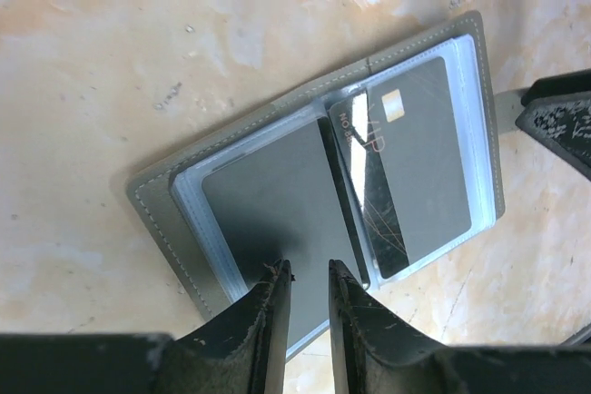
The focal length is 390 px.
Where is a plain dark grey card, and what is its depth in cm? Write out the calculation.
Position in the image: (270, 192)
Opposite edges: (237, 263), (342, 214)
Apparent size = sqrt((342 - 237)^2 + (263 - 214)^2) = 116 px
Physical size: about 4.6 cm
Depth = focal length * physical size / apparent size = 390 * 4.6 / 116 = 15.5 cm
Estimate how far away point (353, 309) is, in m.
0.098
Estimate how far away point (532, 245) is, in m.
0.276
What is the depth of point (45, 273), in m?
0.117
